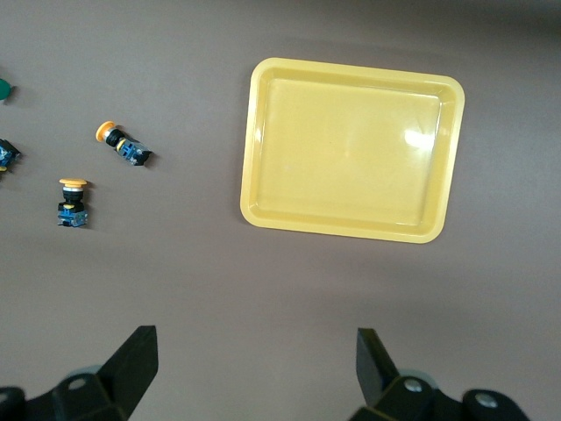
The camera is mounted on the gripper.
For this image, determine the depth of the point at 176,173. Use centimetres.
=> ~57.1 centimetres
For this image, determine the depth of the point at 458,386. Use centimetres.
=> ~60.8 centimetres
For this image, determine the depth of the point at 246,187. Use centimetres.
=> ~55.2 centimetres
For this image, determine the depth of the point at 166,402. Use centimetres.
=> ~62.5 centimetres
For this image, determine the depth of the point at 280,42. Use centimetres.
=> ~54.0 centimetres
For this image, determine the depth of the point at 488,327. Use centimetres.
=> ~59.3 centimetres
